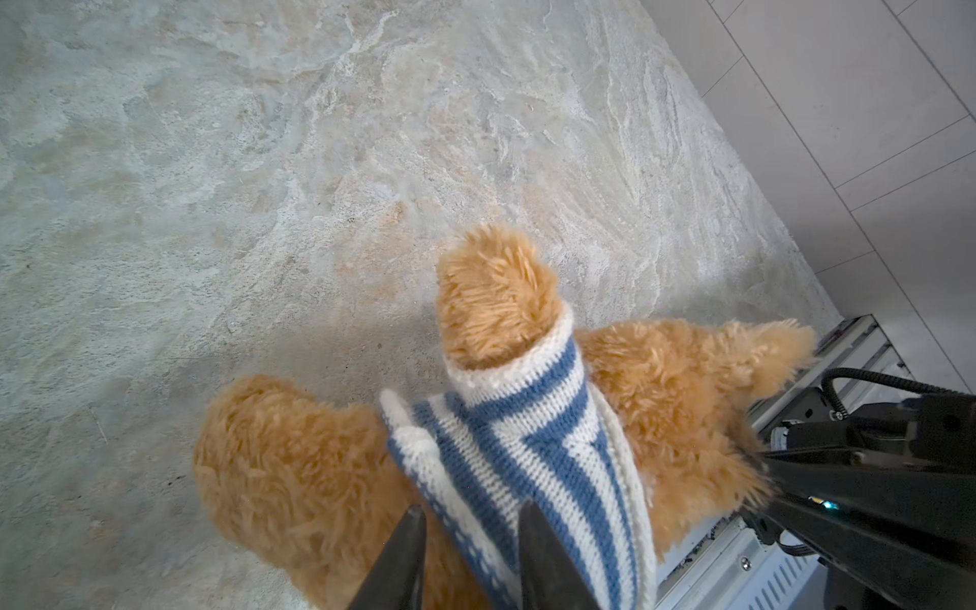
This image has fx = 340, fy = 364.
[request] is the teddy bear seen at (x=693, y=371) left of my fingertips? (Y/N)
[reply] N
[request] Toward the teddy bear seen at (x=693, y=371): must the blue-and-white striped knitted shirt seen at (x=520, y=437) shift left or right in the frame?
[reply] right
